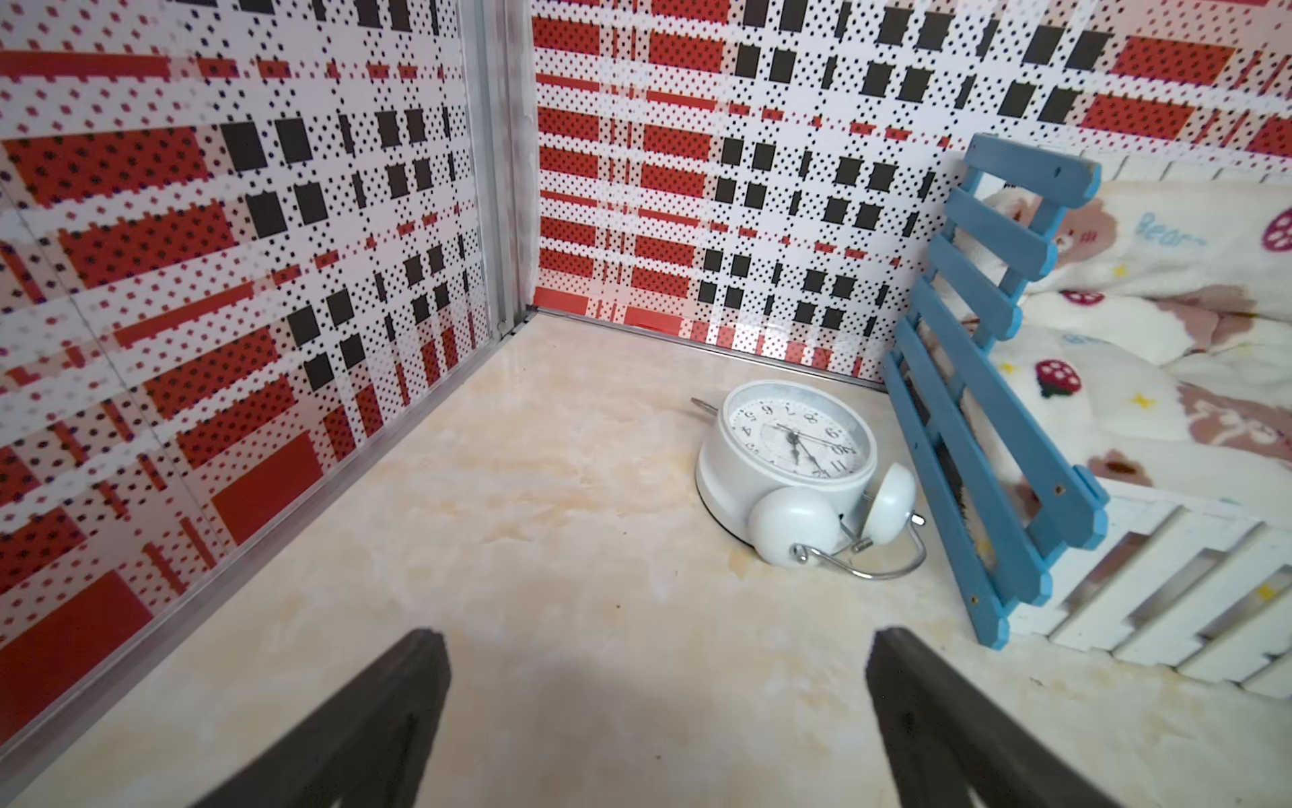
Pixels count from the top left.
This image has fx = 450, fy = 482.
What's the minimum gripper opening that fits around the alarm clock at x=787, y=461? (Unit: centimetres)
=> It's about 12.8 centimetres across.
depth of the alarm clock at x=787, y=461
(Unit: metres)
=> About 0.282 metres.
